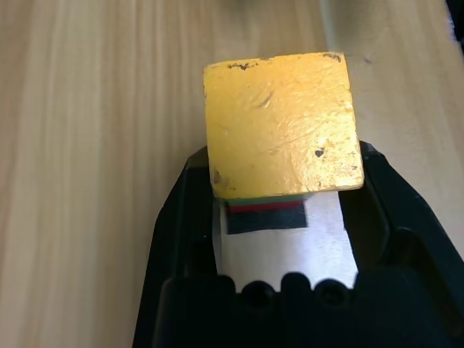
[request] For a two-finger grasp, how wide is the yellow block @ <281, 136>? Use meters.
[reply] 0.042 meters
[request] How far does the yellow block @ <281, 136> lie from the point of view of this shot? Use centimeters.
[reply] 9.6 centimeters
